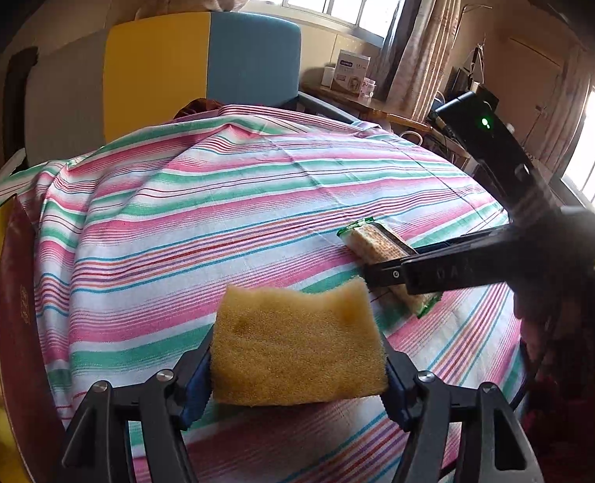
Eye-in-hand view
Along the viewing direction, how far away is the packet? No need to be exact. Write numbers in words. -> one hundred ninety-five millimetres
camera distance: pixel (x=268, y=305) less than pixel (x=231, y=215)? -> yes
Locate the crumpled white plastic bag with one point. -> no crumpled white plastic bag in this image
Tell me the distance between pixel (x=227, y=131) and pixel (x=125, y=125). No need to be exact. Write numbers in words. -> six hundred millimetres
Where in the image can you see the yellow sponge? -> (x=296, y=346)
